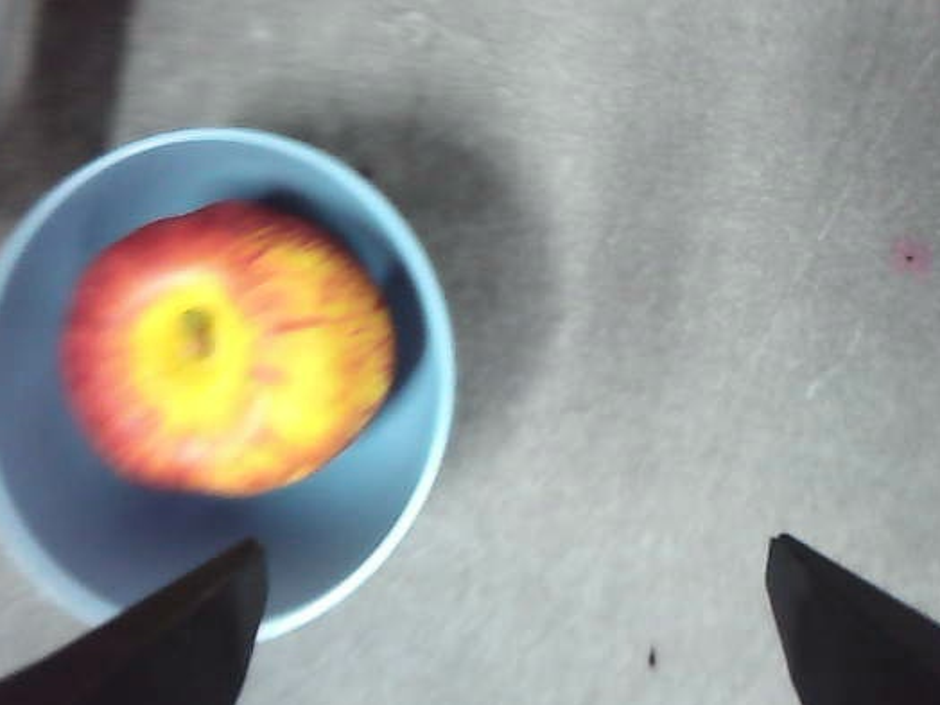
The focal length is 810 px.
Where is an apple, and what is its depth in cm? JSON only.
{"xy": [228, 339], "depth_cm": 18.3}
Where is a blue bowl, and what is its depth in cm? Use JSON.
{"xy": [101, 540], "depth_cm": 20.6}
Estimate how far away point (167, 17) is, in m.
0.255
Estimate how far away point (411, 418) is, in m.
0.222
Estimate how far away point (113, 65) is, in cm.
25.6
